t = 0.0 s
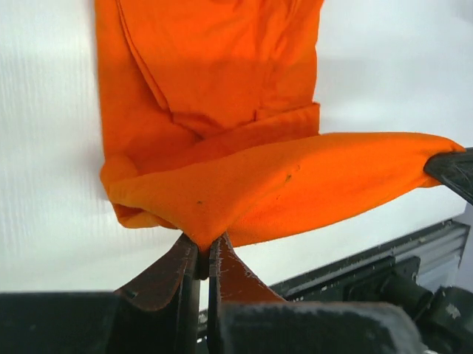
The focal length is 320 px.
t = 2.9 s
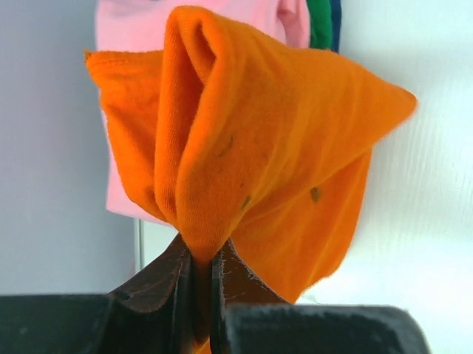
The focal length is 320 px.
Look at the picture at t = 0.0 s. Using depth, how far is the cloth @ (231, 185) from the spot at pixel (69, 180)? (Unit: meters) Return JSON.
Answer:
{"answer_m": 0.139}
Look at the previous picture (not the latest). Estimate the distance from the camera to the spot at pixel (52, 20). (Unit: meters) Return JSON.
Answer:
{"answer_m": 0.193}
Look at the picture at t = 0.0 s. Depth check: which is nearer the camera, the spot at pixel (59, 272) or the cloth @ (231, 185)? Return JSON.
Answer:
{"answer": "cloth @ (231, 185)"}
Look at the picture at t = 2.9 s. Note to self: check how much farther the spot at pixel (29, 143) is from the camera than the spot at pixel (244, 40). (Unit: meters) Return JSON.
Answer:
{"answer_m": 0.240}
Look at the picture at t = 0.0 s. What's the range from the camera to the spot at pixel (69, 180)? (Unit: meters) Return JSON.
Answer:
{"answer_m": 0.221}
